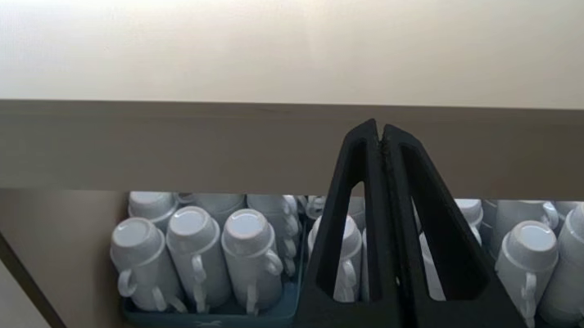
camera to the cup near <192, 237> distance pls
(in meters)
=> 0.725 m
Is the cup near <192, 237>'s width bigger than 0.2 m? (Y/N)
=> N
